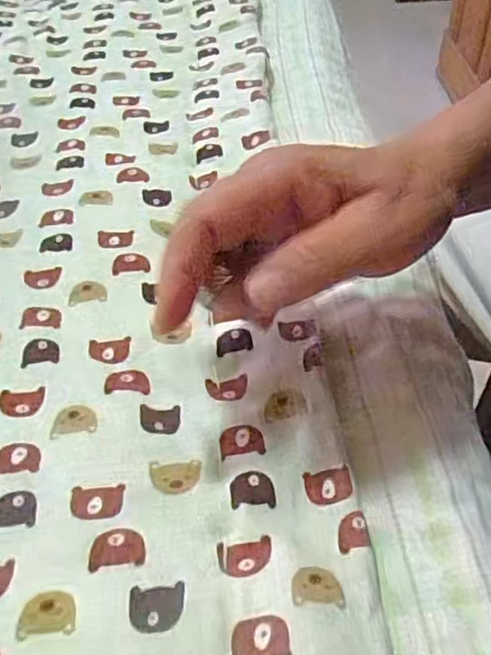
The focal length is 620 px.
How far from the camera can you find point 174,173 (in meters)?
0.364

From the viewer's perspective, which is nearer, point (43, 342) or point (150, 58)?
point (43, 342)

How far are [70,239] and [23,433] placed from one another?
0.370 feet

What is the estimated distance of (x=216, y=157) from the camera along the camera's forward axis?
1.217ft

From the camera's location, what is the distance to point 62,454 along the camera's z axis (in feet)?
0.817

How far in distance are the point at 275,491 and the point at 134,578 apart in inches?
2.32

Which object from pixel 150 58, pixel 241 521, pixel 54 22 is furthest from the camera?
pixel 54 22

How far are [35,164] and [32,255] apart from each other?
0.264ft

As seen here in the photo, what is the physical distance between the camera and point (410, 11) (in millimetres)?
1771

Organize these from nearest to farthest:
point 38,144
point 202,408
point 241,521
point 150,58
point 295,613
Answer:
point 295,613 < point 241,521 < point 202,408 < point 38,144 < point 150,58

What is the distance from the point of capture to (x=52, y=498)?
0.779ft

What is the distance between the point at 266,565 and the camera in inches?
8.70

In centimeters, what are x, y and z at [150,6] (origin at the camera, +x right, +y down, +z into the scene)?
(-8.4, -28.4, 51.7)

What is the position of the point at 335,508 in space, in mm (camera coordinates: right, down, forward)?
(33, 66, 239)

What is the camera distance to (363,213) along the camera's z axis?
0.213m

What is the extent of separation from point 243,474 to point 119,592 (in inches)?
2.33

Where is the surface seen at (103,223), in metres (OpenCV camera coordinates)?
(-0.077, -0.057, 0.332)

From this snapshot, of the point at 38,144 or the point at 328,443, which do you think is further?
the point at 38,144

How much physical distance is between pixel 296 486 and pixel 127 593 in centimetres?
7.1

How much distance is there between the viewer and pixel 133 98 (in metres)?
0.414

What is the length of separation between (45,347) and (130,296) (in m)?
0.046

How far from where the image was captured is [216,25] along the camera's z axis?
0.485m

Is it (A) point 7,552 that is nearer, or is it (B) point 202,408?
(A) point 7,552
